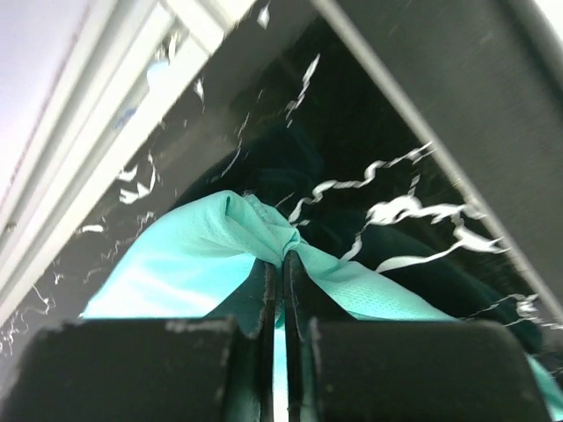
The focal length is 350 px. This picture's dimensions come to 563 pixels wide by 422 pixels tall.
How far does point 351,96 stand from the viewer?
0.402ft

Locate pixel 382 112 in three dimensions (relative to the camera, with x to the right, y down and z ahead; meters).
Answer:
(0.035, -0.037, 0.122)

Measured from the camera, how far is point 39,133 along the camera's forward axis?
0.793 feet

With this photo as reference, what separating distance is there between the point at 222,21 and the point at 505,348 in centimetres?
14.8

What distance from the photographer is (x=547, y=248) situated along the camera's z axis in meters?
0.135

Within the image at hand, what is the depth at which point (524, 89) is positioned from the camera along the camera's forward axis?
112 millimetres

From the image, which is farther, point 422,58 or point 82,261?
point 82,261

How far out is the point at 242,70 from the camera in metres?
0.130

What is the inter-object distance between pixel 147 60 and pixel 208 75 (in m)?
0.045

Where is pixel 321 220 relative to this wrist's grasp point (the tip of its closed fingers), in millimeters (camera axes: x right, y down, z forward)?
(18, -17, 6)

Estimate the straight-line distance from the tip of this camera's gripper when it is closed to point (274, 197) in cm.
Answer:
2.8

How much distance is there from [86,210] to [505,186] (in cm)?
23.0

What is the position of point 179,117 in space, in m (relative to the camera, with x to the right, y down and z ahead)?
(-0.046, -0.043, 0.150)

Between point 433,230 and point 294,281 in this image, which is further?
point 433,230

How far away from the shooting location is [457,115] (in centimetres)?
12.1

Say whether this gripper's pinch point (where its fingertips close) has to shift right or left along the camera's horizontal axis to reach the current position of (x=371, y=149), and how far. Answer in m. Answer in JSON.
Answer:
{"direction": "right", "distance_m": 0.035}

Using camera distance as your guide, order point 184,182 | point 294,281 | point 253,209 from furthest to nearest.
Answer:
point 184,182 → point 253,209 → point 294,281

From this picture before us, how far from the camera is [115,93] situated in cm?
17.4

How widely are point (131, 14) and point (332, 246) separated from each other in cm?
15.3

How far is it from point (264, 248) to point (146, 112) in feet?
0.321

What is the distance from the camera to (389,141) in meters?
0.127

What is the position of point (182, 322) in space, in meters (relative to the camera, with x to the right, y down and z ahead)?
(-0.010, 0.011, 0.035)

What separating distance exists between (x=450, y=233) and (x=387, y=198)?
0.030m

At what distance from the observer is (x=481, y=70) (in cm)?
11.2

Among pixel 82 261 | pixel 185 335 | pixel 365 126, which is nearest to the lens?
pixel 185 335

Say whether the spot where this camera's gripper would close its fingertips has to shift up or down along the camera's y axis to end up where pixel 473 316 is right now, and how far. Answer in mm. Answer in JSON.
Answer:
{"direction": "down", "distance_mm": 29}

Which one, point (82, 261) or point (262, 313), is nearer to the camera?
point (262, 313)
